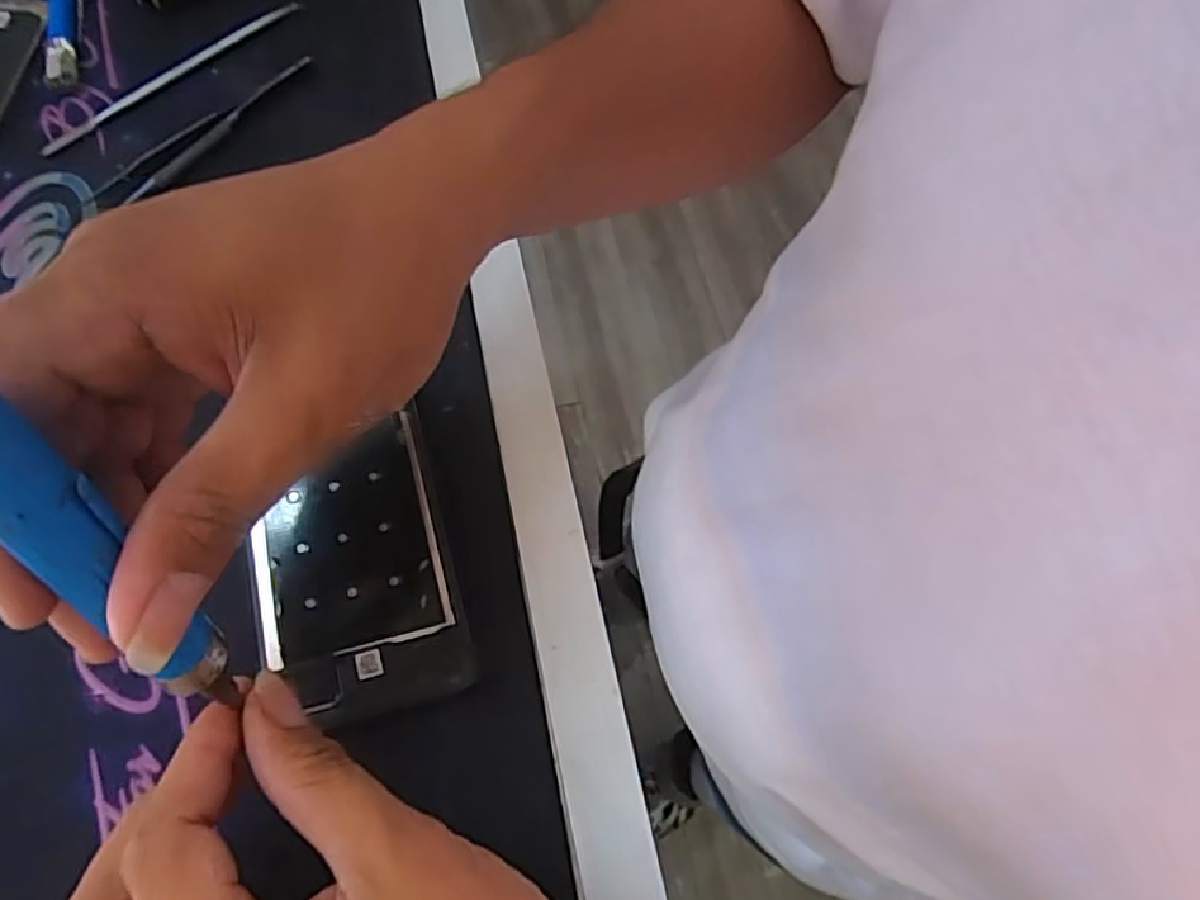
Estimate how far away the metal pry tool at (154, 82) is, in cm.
38.7
